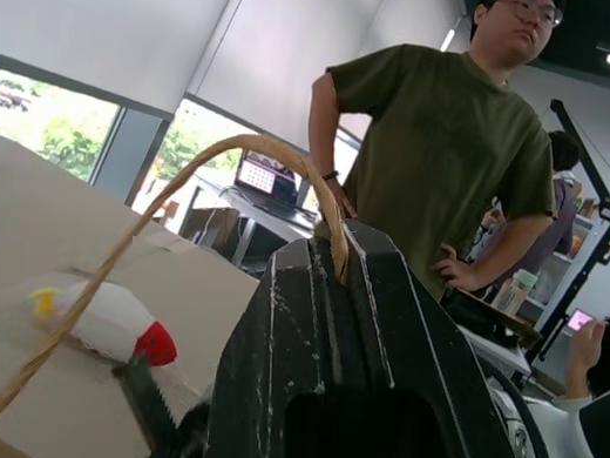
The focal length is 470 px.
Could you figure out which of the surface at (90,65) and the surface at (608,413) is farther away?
The surface at (90,65)
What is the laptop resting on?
a table
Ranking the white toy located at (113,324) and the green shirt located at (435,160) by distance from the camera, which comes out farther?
The green shirt
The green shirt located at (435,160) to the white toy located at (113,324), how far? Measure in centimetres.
Roughly 91.6 centimetres
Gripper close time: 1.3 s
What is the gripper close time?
1.3 s
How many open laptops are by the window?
There is one open laptop.
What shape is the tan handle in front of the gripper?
a curved arch
